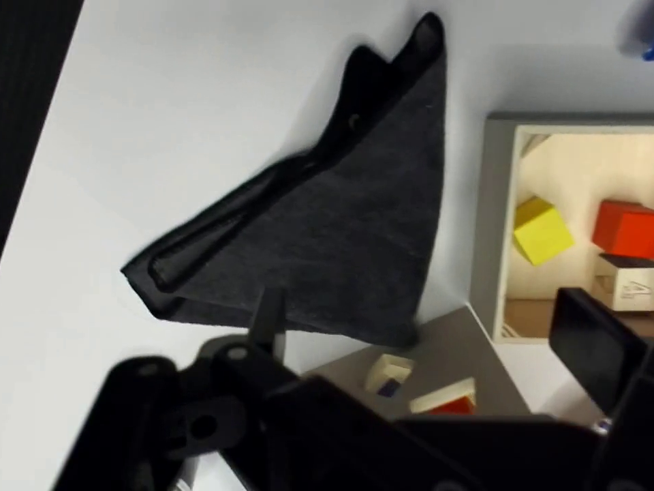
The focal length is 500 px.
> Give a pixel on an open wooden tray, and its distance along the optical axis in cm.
498,225, 30 cm
